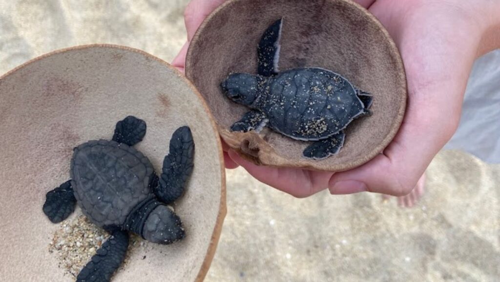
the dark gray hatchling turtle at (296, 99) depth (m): 0.276
